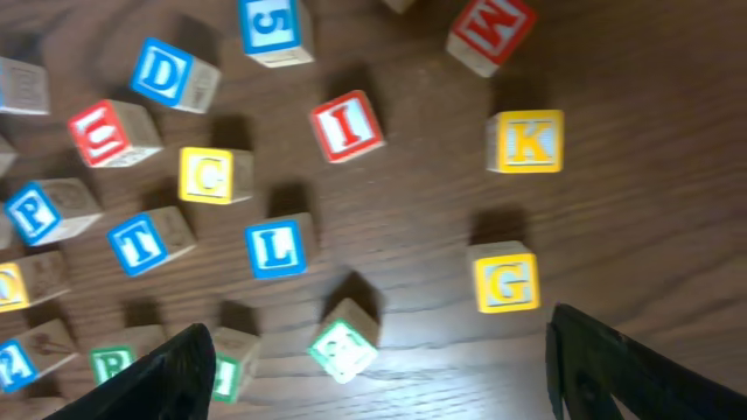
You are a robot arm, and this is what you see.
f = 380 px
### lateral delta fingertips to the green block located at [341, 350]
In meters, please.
left 0.016 meters

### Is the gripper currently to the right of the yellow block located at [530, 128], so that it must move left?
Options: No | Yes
No

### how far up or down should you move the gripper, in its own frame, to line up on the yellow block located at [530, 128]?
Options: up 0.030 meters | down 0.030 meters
up 0.030 meters

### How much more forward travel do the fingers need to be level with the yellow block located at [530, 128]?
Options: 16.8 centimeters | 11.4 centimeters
11.4 centimeters

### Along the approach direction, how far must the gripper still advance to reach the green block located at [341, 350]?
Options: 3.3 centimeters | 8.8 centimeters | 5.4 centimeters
8.8 centimeters

